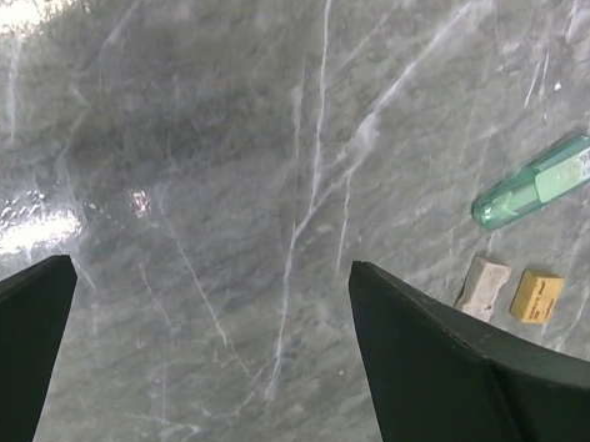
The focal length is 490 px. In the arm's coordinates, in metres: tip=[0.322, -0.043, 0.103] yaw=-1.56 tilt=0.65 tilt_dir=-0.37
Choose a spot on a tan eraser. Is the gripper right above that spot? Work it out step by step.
Tan eraser: pixel (488, 276)
Where the gripper would land: (166, 195)
Error right in the image ≈ 0.190 m
Error up in the image ≈ -0.060 m
Image right, in the arm's axes = (cos(yaw), sin(yaw)) = (cos(-1.56), sin(-1.56)) = (0.011, -1.000)
Image up, in the arm's axes = (-sin(yaw), cos(yaw)) = (1.000, 0.011)
Move = error right · image right + error up · image up = 0.190 · (0.011, -1.000) + (-0.060) · (1.000, 0.011) = (-0.058, -0.191) m
Target = tip + move = (0.322, -0.043) + (-0.058, -0.191) = (0.264, -0.234) m
Distance to move = √((-0.058)² + (-0.191)²) = 0.200 m
Lined up (within 0.02 m)? 0.200 ≥ 0.02, so no
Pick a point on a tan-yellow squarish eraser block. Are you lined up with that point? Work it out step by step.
Tan-yellow squarish eraser block: pixel (535, 299)
Where the gripper would land: (166, 195)
Error right in the image ≈ 0.231 m
Error up in the image ≈ -0.080 m
Image right, in the arm's axes = (cos(yaw), sin(yaw)) = (cos(-1.56), sin(-1.56)) = (0.011, -1.000)
Image up, in the arm's axes = (-sin(yaw), cos(yaw)) = (1.000, 0.011)
Move = error right · image right + error up · image up = 0.231 · (0.011, -1.000) + (-0.080) · (1.000, 0.011) = (-0.077, -0.232) m
Target = tip + move = (0.322, -0.043) + (-0.077, -0.232) = (0.245, -0.275) m
Distance to move = √((-0.077)² + (-0.232)²) = 0.244 m
Lined up (within 0.02 m)? 0.244 ≥ 0.02, so no
